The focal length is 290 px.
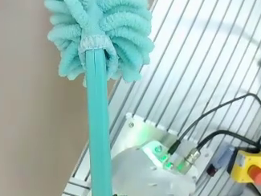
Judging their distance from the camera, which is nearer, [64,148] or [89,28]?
[89,28]

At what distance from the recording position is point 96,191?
12.7cm

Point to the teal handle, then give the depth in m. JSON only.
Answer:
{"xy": [100, 134], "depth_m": 0.134}

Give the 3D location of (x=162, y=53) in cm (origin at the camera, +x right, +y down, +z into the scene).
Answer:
(6.6, -9.1, 58.9)

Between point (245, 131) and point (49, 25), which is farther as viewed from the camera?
point (245, 131)

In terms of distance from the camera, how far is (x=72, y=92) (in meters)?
0.419

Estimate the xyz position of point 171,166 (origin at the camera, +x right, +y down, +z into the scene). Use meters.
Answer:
(0.085, 0.135, 0.572)

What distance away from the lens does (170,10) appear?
0.571m

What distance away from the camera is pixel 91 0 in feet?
0.474

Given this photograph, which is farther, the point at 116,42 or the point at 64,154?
the point at 64,154

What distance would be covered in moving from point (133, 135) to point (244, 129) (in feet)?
0.972

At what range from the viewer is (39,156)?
1.418ft

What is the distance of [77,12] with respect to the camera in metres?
0.141

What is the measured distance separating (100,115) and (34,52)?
289 millimetres

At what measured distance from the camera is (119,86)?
1.901 ft

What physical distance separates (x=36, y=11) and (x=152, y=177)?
1.145ft

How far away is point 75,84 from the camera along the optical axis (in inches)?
16.45

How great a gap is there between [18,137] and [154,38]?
32.4 cm
